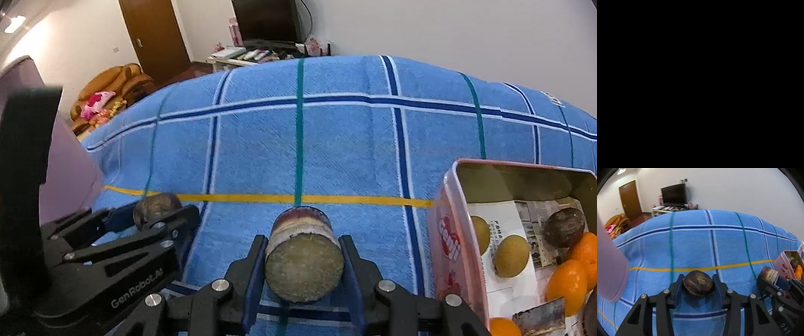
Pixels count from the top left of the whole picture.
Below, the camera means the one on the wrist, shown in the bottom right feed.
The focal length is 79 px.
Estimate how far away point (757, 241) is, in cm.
15.6
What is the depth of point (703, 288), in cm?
8.8
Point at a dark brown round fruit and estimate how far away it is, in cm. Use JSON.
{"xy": [698, 284], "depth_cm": 9.0}
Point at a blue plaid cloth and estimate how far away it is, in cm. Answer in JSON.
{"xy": [700, 245], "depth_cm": 14.6}
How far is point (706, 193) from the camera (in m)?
1.015
